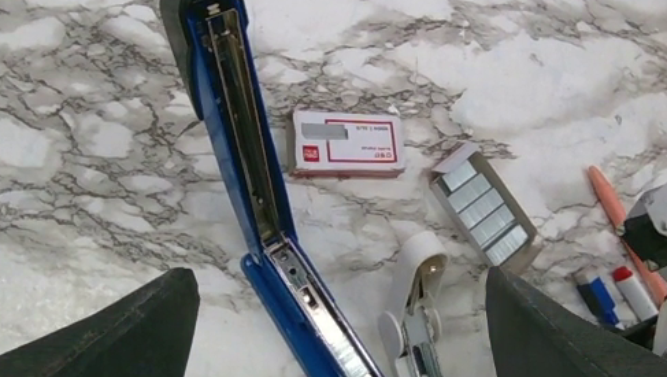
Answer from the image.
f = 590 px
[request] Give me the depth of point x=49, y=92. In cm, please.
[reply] Around 33.0 cm.
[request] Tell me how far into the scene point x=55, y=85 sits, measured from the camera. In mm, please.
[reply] About 332 mm from the camera.
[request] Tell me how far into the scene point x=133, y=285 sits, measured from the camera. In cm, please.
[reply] Close to 31.3 cm.
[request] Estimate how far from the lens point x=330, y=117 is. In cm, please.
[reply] I'd say 35.5 cm.
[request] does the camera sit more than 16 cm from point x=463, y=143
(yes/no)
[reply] Yes
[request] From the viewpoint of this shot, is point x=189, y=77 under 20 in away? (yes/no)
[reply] Yes
